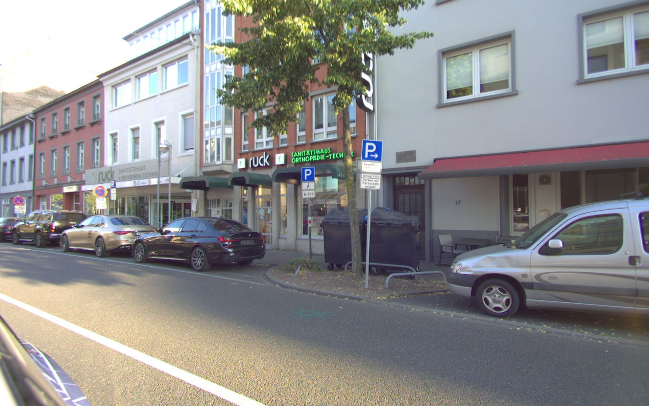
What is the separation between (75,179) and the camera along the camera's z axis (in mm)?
23548

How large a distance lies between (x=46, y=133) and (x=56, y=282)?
26.6 meters

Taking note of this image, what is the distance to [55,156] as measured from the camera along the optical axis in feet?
86.6

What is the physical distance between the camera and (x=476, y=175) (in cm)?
767

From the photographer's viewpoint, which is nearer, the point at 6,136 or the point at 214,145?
the point at 214,145

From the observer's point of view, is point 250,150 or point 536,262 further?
point 250,150

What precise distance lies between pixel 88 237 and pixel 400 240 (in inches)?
459

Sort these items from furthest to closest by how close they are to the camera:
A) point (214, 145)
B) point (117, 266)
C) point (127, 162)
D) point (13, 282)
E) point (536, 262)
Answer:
1. point (127, 162)
2. point (214, 145)
3. point (117, 266)
4. point (13, 282)
5. point (536, 262)

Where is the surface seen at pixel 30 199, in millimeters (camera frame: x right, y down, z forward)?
(-24719, -241, 28805)

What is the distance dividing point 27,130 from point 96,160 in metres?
12.8

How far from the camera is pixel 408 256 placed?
7.71 metres

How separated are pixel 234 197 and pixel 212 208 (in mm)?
1761

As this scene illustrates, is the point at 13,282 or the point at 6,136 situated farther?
the point at 6,136

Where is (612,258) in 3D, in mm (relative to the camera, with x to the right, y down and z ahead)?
(3729, 707, 4290)

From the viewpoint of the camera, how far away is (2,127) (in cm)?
3120

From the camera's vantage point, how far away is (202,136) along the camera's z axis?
15.6 m

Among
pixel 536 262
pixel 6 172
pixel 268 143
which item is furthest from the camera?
pixel 6 172

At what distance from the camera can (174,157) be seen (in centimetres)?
1729

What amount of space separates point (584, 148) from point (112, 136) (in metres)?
23.6

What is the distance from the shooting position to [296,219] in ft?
42.3

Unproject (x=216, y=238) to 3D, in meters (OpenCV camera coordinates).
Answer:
(-2.60, 0.89, 8.50)

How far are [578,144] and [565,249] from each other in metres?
4.98

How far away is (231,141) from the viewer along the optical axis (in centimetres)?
1569
